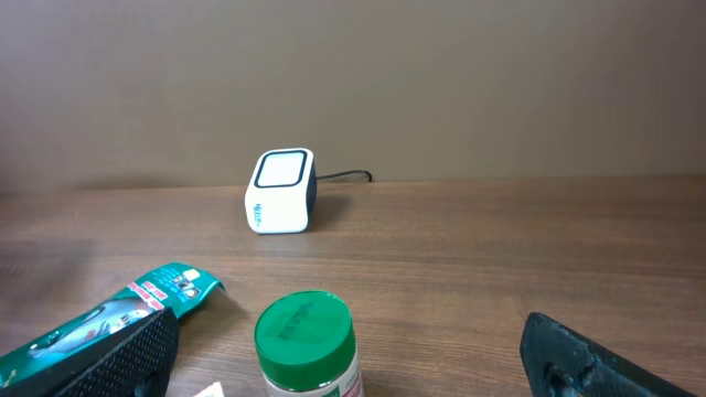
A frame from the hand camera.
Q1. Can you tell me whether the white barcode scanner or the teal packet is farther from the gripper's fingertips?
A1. the white barcode scanner

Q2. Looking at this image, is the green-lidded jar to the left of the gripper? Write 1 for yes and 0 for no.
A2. 1

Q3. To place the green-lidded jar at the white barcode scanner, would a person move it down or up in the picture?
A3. up

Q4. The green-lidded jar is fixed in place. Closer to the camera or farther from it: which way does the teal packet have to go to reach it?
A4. closer

